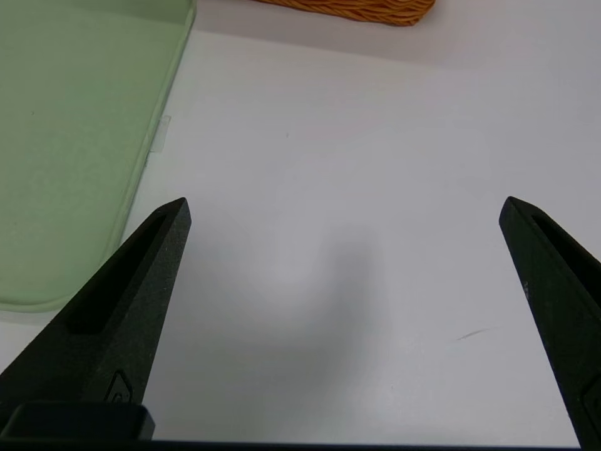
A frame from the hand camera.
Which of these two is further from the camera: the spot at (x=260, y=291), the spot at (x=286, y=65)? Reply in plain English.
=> The spot at (x=286, y=65) is farther.
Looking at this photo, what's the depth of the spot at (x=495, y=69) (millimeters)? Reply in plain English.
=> The depth is 319 mm.
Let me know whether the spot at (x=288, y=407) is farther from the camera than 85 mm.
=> Yep
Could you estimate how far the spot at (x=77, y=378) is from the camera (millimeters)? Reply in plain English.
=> Somewhere near 61 mm.
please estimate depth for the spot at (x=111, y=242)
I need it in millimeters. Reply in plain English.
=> 223 mm.
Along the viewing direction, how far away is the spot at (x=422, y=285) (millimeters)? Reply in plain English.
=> About 231 mm from the camera.
